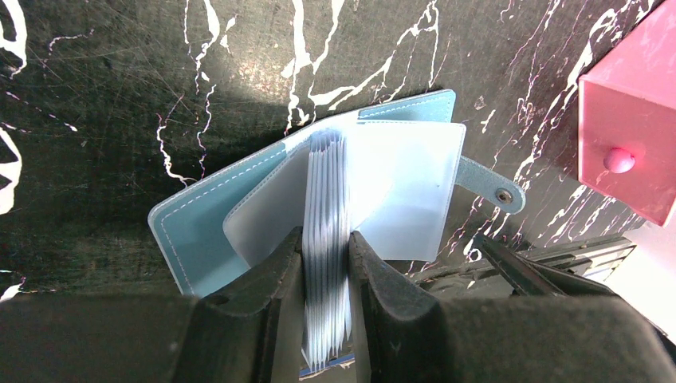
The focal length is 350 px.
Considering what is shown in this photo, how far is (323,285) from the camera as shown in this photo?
0.437ft

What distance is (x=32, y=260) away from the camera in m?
0.128

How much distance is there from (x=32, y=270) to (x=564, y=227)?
0.481 m

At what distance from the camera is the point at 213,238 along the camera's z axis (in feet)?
0.483

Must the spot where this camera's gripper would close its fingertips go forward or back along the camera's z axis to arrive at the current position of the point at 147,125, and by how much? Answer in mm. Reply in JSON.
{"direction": "back", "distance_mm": 28}

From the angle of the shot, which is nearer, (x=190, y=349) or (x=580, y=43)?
(x=190, y=349)

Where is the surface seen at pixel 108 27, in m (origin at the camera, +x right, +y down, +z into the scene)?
(-0.066, -0.050, 0.101)

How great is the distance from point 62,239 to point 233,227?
0.208 feet

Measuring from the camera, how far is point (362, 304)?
0.075m

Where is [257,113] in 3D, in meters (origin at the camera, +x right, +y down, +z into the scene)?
(-0.030, -0.033, 0.139)

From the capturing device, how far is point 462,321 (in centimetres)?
3.2

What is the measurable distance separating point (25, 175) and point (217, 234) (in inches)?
2.63

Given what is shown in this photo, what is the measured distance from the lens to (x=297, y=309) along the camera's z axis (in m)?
0.099

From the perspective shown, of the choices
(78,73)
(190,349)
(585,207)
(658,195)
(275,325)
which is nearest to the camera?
(190,349)

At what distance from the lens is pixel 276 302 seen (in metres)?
0.072

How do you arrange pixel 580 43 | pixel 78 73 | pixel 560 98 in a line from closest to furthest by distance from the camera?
1. pixel 78 73
2. pixel 580 43
3. pixel 560 98

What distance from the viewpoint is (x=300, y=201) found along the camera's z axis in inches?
5.88

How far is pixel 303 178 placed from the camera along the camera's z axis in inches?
5.74

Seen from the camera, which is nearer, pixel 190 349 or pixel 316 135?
pixel 190 349

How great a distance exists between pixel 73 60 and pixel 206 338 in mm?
105

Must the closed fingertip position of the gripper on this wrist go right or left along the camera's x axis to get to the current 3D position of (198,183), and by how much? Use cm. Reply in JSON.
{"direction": "left", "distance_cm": 4.8}

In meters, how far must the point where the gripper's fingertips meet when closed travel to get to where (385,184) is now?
0.046

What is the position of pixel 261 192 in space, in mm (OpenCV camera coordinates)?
(-28, -1, 138)

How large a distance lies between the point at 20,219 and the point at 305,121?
0.110 metres

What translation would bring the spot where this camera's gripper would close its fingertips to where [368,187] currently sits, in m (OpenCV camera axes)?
(0.021, -0.022, 0.025)

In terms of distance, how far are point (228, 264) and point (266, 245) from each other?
0.023 meters

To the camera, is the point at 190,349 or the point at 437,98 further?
the point at 437,98
